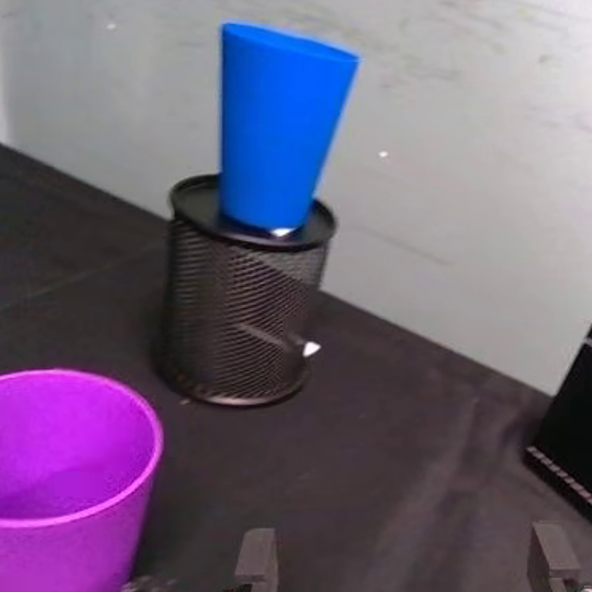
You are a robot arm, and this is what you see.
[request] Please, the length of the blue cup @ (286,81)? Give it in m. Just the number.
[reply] 0.092
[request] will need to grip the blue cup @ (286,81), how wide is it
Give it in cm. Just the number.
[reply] 5.0
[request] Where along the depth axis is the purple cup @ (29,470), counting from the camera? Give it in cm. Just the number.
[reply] 20.9
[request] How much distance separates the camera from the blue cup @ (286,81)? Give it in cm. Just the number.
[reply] 25.9
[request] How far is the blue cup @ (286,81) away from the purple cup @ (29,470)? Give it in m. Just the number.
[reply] 0.179
